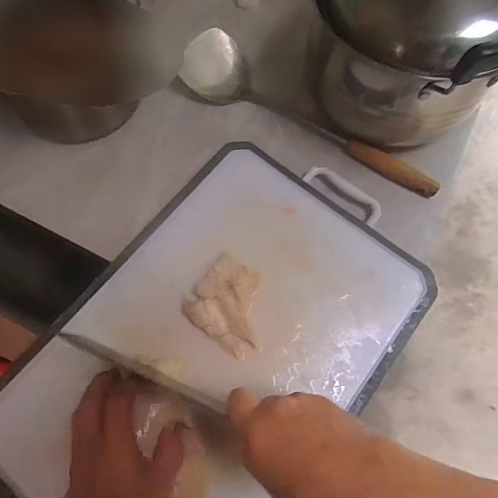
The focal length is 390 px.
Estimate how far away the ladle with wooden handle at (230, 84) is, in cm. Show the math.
Edge pixels: (196, 36), (426, 197)
Actual size ≈ 36.3 cm
Apparent size = √((426 − 196)² + (197 − 36)²) = 281 px
Depth = focal length × actual size / apparent size = 390 × 36.3 / 281 = 50.4 cm
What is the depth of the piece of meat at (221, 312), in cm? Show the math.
Edge pixels: (189, 295), (257, 349)
Actual size ≈ 9.1 cm
Apparent size = √((257 − 189)² + (349 − 295)²) = 87 px
Depth = focal length × actual size / apparent size = 390 × 9.1 / 87 = 40.8 cm
